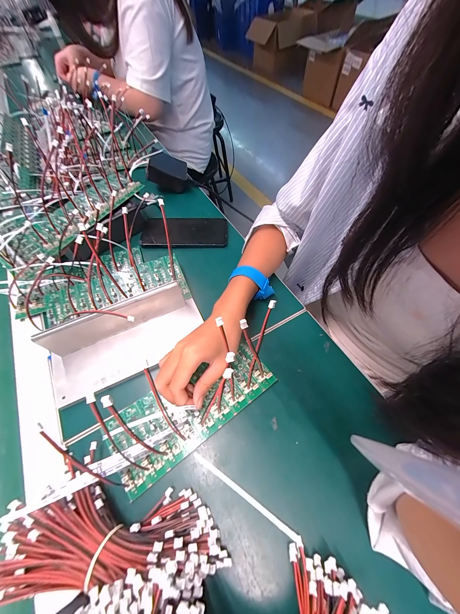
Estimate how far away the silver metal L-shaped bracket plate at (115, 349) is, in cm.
29.0
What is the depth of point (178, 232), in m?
0.421
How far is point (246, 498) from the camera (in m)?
0.231
